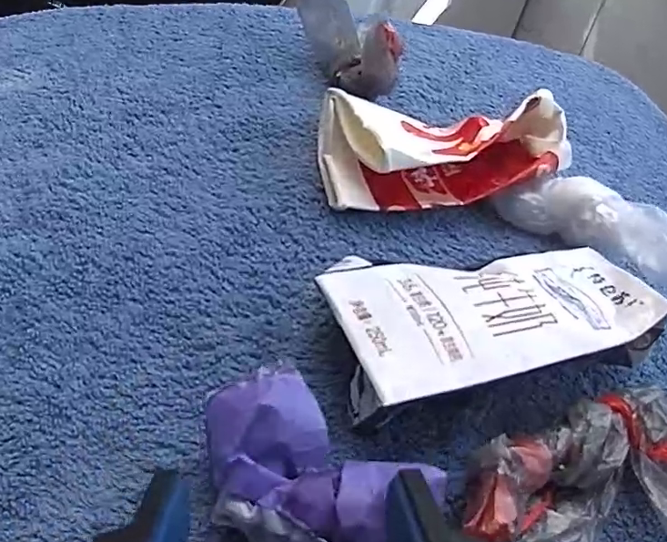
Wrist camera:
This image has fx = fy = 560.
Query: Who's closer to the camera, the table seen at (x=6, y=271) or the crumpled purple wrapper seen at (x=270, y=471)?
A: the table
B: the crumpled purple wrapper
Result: B
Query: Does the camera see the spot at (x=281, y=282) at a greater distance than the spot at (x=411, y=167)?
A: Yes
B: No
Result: B
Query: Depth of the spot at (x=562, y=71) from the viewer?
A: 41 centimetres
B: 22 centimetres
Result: A
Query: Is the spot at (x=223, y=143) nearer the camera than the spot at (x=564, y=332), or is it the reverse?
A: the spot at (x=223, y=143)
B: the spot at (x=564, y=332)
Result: B
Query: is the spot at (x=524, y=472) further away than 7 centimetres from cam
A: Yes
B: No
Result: A
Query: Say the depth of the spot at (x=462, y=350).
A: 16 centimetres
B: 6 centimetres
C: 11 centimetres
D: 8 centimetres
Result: A
